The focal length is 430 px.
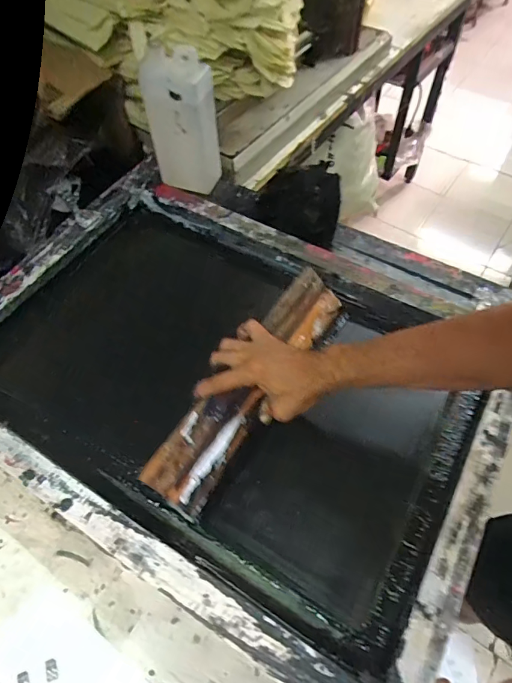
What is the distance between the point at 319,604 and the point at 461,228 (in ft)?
5.623

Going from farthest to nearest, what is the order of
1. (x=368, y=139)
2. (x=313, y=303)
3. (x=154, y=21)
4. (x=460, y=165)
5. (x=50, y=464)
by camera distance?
1. (x=460, y=165)
2. (x=368, y=139)
3. (x=154, y=21)
4. (x=313, y=303)
5. (x=50, y=464)

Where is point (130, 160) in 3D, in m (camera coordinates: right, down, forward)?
(-0.270, -0.389, 0.917)

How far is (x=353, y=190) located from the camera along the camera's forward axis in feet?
4.132

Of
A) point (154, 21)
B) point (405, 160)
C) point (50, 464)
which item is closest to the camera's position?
point (50, 464)

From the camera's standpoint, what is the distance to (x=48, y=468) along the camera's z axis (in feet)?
1.517

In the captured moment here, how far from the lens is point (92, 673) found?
404 mm

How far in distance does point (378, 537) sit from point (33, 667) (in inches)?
14.37

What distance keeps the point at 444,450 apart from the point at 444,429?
0.025 m

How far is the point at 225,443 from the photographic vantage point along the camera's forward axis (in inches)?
18.98

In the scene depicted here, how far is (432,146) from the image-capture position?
2.031 metres

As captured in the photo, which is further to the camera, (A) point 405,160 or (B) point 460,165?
(B) point 460,165

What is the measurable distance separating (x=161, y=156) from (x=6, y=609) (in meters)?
0.642

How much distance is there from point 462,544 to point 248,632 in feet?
0.723

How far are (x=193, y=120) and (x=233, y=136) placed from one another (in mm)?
214

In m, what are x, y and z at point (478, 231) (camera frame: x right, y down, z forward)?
(0.917, -0.451, 1.753)

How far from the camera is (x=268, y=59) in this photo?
731mm

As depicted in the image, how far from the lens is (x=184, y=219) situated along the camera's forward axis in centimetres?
68.3

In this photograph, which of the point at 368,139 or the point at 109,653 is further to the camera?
the point at 368,139

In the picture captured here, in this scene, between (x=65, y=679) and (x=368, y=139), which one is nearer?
(x=65, y=679)

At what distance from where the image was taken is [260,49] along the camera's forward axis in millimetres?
721

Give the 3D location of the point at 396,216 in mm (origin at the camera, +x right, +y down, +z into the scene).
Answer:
(562, -498, 1699)

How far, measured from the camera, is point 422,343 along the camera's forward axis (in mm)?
408
